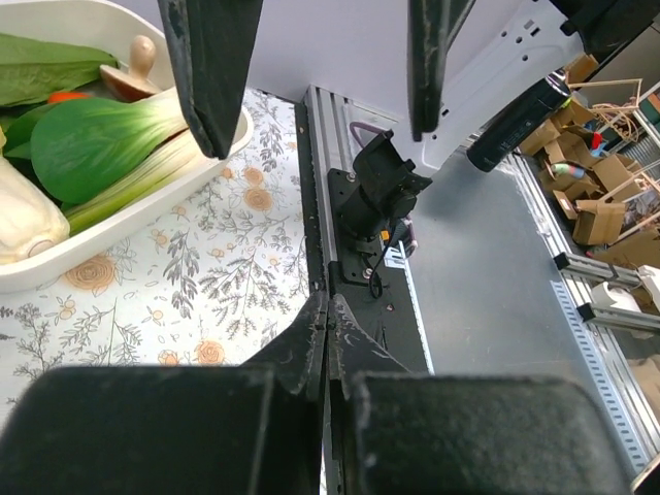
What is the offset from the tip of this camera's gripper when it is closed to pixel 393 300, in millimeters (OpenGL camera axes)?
(85, -47, -390)

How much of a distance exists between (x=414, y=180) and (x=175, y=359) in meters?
0.32

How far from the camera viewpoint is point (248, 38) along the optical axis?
4.22 inches

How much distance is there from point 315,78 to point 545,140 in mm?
2926

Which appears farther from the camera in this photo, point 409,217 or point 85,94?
point 409,217

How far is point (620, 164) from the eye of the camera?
2957mm

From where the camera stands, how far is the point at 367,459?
0.108 feet

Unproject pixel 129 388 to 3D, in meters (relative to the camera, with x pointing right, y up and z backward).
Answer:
(-0.017, -0.011, -0.033)

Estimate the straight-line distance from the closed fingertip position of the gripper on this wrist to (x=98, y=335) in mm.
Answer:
303

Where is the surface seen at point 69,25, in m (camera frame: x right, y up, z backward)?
(-0.310, 0.268, -0.471)

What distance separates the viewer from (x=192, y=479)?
29mm

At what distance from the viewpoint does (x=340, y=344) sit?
0.310 feet

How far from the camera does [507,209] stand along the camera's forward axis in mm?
822

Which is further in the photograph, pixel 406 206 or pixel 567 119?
pixel 567 119

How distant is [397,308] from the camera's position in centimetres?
53.6

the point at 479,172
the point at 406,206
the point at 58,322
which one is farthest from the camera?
the point at 479,172

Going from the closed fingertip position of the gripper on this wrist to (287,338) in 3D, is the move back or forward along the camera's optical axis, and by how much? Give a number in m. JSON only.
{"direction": "back", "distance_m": 0.051}

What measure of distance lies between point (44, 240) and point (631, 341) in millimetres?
941

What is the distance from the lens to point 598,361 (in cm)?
68.1

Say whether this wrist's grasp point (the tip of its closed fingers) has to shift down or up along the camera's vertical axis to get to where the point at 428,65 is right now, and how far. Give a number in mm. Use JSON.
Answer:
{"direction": "up", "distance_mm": 53}

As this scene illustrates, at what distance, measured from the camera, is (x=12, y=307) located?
0.34 meters

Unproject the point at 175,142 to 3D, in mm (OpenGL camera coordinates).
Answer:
(-180, 126, -464)

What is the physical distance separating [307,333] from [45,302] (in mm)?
357

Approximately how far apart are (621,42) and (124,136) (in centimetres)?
47.5

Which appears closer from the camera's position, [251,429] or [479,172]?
[251,429]

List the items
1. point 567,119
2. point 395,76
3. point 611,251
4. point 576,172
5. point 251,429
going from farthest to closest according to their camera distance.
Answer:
point 567,119
point 576,172
point 611,251
point 395,76
point 251,429

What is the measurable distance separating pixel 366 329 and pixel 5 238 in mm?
364
